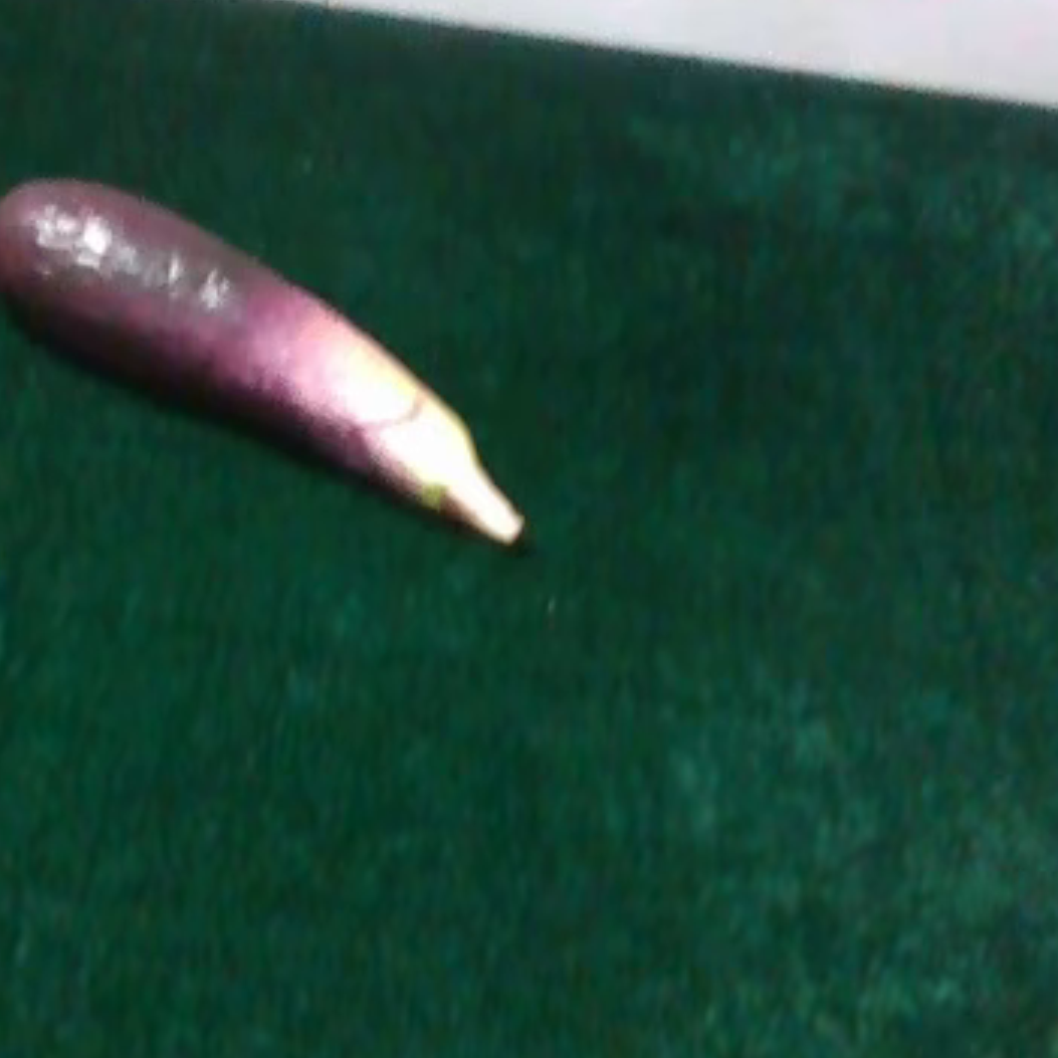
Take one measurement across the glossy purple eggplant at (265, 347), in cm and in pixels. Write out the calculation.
True size ≈ 3.9 cm
Edge pixels: (236, 414), (293, 284)
Apparent size = √((293 − 236)² + (414 − 284)²) = 142 px
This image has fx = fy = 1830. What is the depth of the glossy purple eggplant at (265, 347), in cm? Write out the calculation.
Distance from the camera = focal length × true size / apparent size = 1830 × 3.9 / 142 = 50.3 cm
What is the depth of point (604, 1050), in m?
0.405
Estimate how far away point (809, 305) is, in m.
0.580
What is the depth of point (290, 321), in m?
0.495
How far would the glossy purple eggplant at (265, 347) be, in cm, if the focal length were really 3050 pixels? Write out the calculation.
Distance from the camera = focal length × true size / apparent size = 3050 × 3.9 / 142 = 83.8 cm
